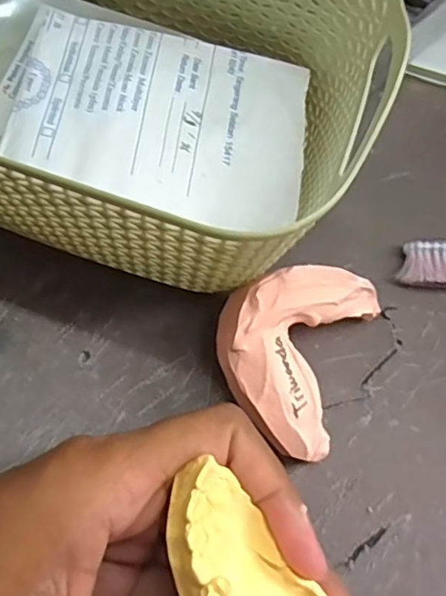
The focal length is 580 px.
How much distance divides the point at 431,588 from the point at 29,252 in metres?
0.187

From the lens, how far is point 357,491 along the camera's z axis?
218 millimetres

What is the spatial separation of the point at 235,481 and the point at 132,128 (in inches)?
4.72

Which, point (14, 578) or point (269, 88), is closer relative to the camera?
point (14, 578)

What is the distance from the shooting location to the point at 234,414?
0.165 metres

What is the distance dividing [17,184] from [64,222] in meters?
0.023

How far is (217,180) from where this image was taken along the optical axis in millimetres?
204

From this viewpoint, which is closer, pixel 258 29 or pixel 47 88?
pixel 47 88

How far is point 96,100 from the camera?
19.7 cm

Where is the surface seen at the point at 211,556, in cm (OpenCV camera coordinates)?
(-0.4, 6.4, 14.8)

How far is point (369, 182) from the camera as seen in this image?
0.833 ft

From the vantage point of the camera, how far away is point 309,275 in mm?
206

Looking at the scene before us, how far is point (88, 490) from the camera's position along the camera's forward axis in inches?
5.73

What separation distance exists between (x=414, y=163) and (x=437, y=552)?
15.3cm

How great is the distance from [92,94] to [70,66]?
1.6cm

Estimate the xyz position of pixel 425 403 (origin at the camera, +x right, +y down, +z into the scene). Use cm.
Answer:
(7.5, 3.9, 23.0)

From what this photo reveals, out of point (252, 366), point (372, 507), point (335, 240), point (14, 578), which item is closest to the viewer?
point (14, 578)

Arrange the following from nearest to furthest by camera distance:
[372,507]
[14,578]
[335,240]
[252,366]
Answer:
1. [14,578]
2. [252,366]
3. [372,507]
4. [335,240]

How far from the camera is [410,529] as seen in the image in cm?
21.7

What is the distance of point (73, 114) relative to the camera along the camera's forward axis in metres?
0.194

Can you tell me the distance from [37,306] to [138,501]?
99 millimetres

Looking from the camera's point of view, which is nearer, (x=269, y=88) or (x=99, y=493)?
(x=99, y=493)

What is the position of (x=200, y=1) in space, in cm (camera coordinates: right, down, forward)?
(-0.9, -11.7, 22.3)
